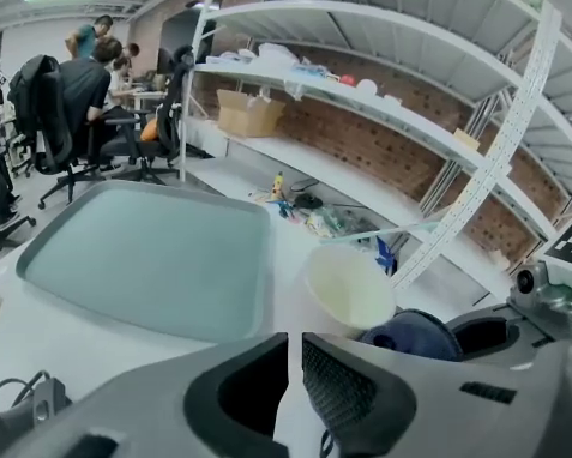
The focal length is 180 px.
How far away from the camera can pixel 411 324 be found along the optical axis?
0.319ft

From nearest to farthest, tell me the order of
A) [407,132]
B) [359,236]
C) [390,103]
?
[390,103] → [359,236] → [407,132]

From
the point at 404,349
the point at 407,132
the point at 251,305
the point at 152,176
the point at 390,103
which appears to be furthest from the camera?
the point at 152,176

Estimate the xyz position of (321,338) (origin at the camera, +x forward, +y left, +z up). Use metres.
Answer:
(0.095, -0.021, -0.065)

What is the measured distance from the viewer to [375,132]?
121.7cm

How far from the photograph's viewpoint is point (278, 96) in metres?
1.471

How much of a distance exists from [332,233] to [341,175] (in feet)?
1.243

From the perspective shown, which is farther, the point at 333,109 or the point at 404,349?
the point at 333,109

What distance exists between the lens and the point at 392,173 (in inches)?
49.81

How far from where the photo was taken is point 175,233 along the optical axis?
9.33 inches

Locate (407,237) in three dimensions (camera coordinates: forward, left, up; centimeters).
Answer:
(123.8, -93.4, -5.5)

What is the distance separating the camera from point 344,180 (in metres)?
0.985

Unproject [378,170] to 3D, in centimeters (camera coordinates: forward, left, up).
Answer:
(131.5, -72.1, 47.1)

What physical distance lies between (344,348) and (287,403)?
10.0cm

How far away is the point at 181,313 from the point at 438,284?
1668mm

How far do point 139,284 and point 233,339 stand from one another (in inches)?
4.76

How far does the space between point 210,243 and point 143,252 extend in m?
0.089

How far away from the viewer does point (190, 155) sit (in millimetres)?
2094

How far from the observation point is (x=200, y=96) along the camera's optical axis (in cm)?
186.0

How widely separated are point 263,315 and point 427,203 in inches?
54.94

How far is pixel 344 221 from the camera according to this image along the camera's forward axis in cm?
130.4

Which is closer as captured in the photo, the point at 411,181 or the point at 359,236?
the point at 359,236

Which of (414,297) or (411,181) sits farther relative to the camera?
(411,181)
